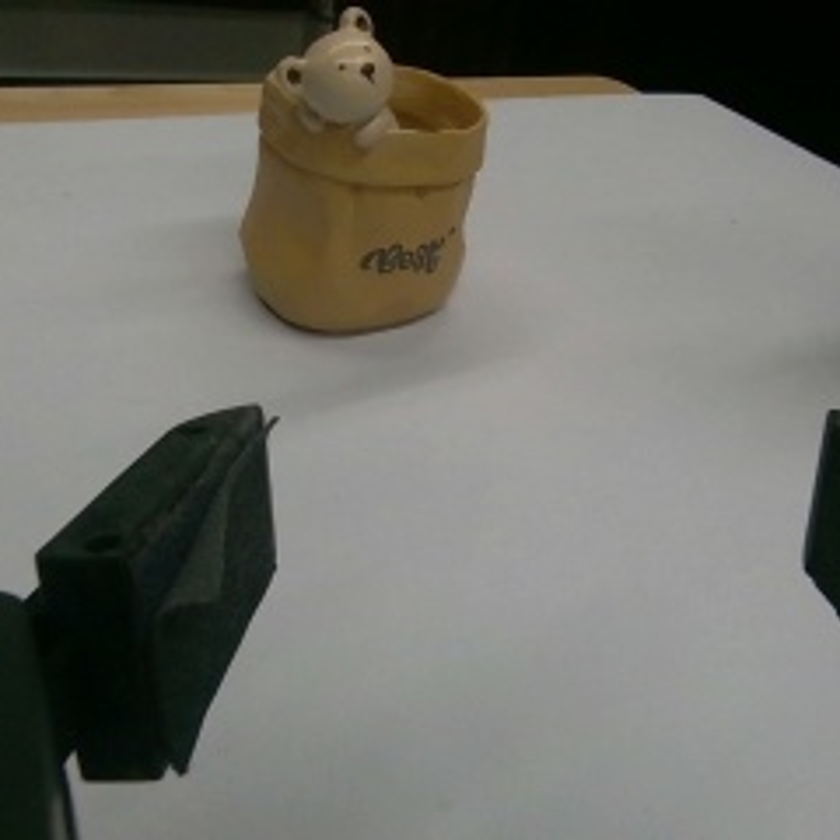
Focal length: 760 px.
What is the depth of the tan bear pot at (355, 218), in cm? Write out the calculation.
Actual size ≈ 7.5 cm
Opposite edges: (252, 182), (463, 214)
Size in pixels = √((463 - 252)² + (214 - 182)²) = 213 px
Depth = focal length × actual size / size in pixels = 760 × 7.5 / 213 = 26.8 cm
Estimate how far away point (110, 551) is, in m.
0.067
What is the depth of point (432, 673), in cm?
18.5
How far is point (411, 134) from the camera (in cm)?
24.2
